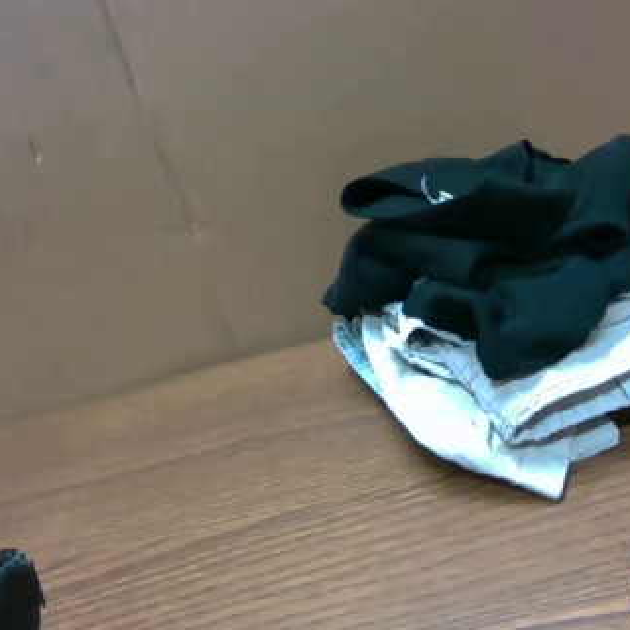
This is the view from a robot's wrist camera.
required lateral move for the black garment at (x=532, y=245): right
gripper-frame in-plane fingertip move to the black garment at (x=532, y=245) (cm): right by 11.8 / down by 3.1
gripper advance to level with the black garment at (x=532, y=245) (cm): 31.2
